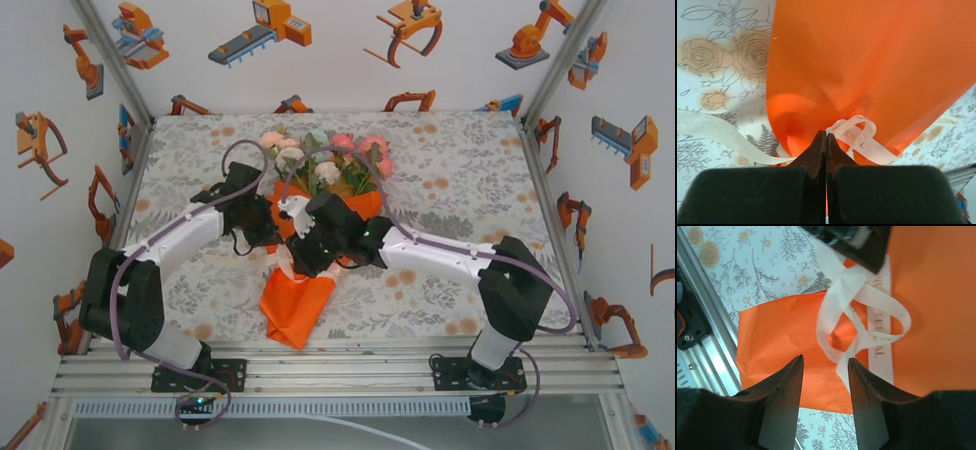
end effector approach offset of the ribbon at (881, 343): 4cm.
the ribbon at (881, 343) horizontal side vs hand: Right.
